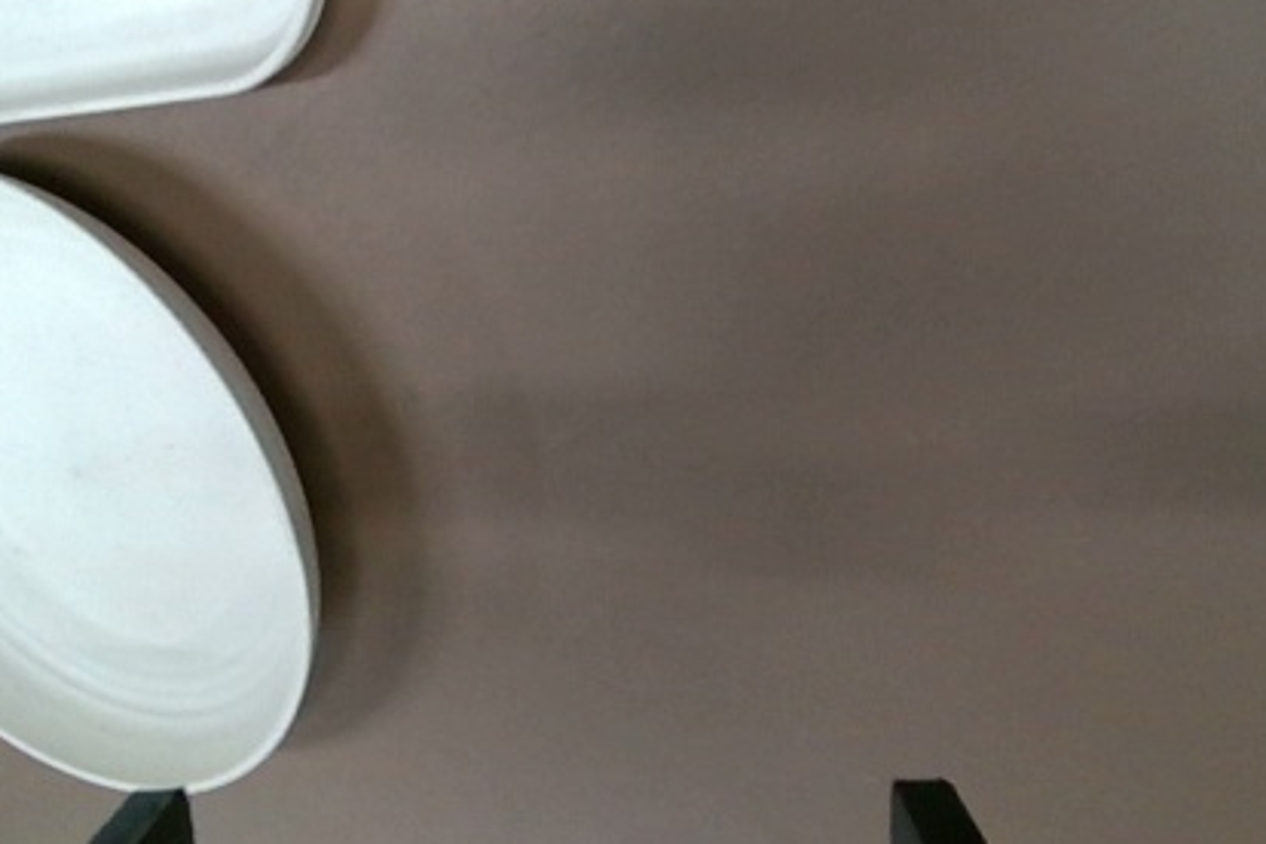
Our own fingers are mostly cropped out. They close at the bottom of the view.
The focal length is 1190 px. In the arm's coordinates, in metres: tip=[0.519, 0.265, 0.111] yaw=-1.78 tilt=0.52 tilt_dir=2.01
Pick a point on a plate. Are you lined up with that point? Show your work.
Plate: at (41, 469)
Where the gripper would land: (783, 450)
Gap right in the image ~ -0.227 m
Gap up in the image ~ -0.047 m
Image right, in the arm's axes = (cos(yaw), sin(yaw)) = (cos(-1.78), sin(-1.78)) = (-0.208, -0.978)
Image up, in the arm's axes = (-sin(yaw), cos(yaw)) = (0.978, -0.208)
Move = gap right * image right + gap up * image up = -0.227 * (-0.208, -0.978) + (-0.047) * (0.978, -0.208) = (0.001, 0.232) m
Target = tip + move = (0.519, 0.265) + (0.001, 0.232) = (0.520, 0.497) m
Distance to move = sqrt(0.001**2 + 0.232**2) = 0.232 m
Lined up (within 0.02 m)? 0.232 >= 0.02, so no
